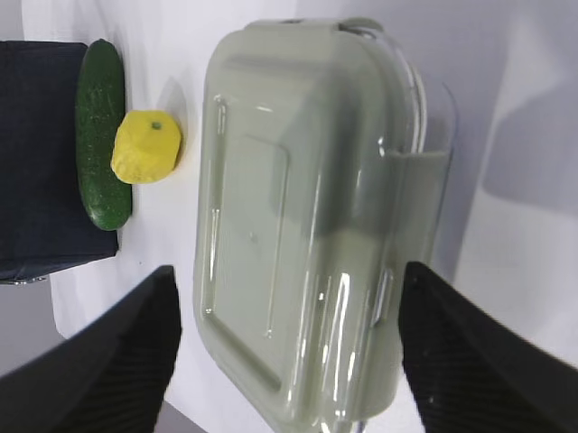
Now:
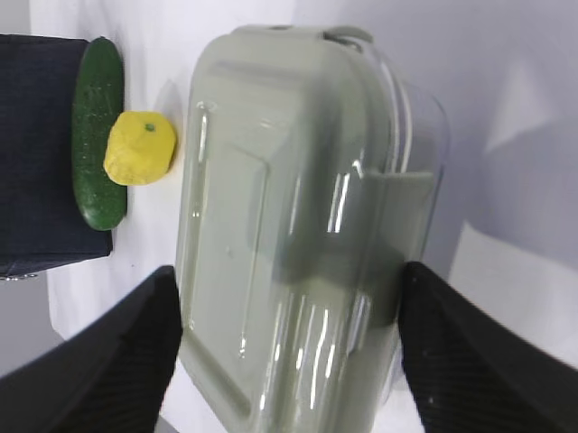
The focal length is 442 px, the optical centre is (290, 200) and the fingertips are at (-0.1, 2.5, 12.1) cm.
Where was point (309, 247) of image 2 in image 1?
[333, 230]
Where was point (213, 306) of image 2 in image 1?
[238, 290]
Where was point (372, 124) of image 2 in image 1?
[391, 107]
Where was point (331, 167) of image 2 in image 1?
[353, 151]
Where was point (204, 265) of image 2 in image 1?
[227, 252]
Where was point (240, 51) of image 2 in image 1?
[255, 46]
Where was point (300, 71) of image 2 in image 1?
[317, 62]
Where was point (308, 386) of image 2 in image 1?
[335, 361]
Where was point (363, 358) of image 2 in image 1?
[387, 328]
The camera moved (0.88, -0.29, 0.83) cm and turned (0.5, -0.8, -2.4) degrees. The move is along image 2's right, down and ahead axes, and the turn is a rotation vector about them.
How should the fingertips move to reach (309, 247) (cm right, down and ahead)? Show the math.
In image 1: (333, 230)
Lens distortion: small
Corrected for the turn = (333, 230) rotated by (-0.5, 0.8, 2.4) degrees = (338, 236)
Disparity in x = 338 - 309 = 29 px
Pixels from centre = 338 - 290 = 48 px
Depth = (focal length * move right - pixels from centre * move ahead) / disparity = (442 * 0.88 - 48 * 0.83) / 29 = (388.96 - 39.84) / 29 = 349.12 / 29 = 12.0 cm
Right of the camera = (x - centre x) * depth / focal length = (309 - 290) * 12.0 / 442 = 0.5 cm
Down from the camera = (y - centre y) * depth / focal length = (247 - 200) * 12.0 / 442 = 1.3 cm
Offset = (right, down, depth) - fingertips = (0.5, 1.3, 12.0) - (-0.1, 2.5, 12.1) = (0.6, -1.2, -0.1) cm
Between the fingers? maybe
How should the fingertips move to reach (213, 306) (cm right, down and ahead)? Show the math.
In image 1: (238, 290)
Lens distortion: small
Corrected for the turn = (238, 290) rotated by (-0.5, 0.8, 2.4) degrees = (240, 292)
Disparity in x = 240 - 213 = 27 px
Pixels from centre = 240 - 290 = -50 px
Depth = (focal length * move right - pixels from centre * move ahead) / disparity = (442 * 0.88 - (-50) * 0.83) / 27 = (388.96 - (-41.5)) / 27 = 430.46 / 27 = 15.9 cm
Right of the camera = (x - centre x) * depth / focal length = (213 - 290) * 15.9 / 442 = -2.8 cm
Down from the camera = (y - centre y) * depth / focal length = (306 - 200) * 15.9 / 442 = 3.8 cm
Offset = (right, down, depth) - fingertips = (-2.8, 3.8, 15.9) - (-0.1, 2.5, 12.1) = (-2.7, 1.3, 3.8) cm
Between the fingers? no
